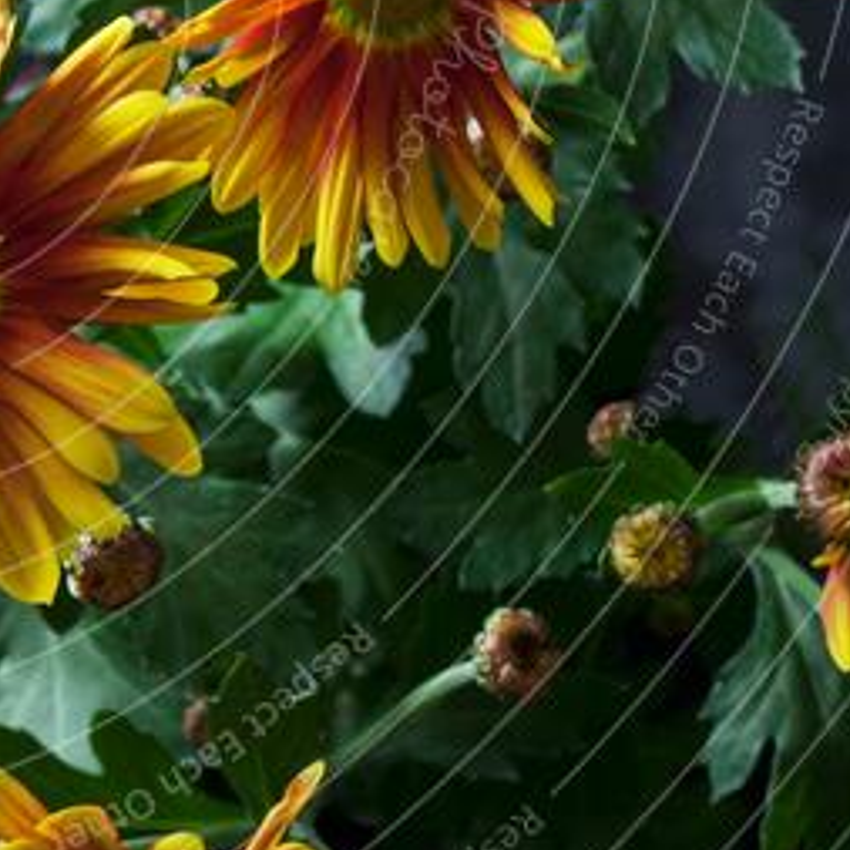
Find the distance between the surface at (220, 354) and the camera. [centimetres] Around 54.7 centimetres.
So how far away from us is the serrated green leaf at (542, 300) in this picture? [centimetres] About 52.7 centimetres.
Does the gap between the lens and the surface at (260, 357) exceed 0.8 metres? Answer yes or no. No.
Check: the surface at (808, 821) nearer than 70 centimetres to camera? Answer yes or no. Yes.
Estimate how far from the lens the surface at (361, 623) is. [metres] The camera is 0.551 metres from the surface at (361, 623).
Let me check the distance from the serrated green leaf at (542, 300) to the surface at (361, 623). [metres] About 0.045 metres.
